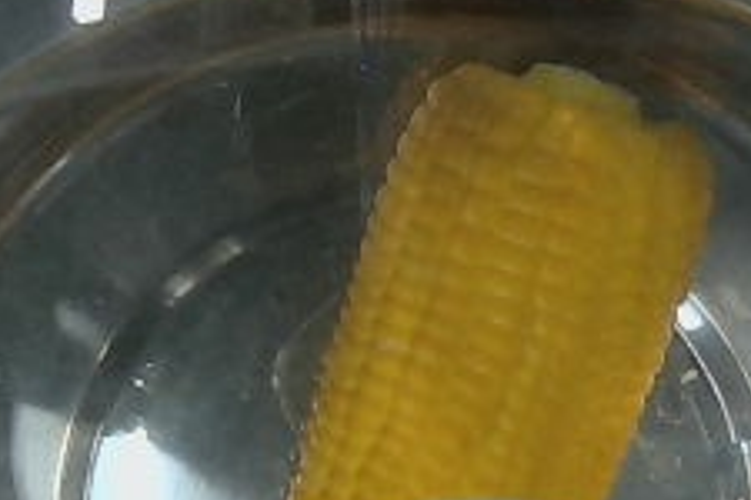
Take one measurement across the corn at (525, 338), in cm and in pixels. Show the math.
True size ≈ 4.8 cm
Edges: (352, 285), (652, 377)
Apparent size = sqrt((652 - 352)^2 + (377 - 285)^2) = 314 px
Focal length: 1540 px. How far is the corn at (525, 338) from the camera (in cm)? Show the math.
Depth = focal length * true size / apparent size = 1540 * 4.8 / 314 = 23.5 cm
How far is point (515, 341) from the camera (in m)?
0.228
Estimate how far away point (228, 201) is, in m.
0.270
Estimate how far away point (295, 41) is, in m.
0.221
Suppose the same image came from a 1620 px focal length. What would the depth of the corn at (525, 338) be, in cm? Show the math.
Depth = focal length * true size / apparent size = 1620 * 4.8 / 314 = 24.8 cm
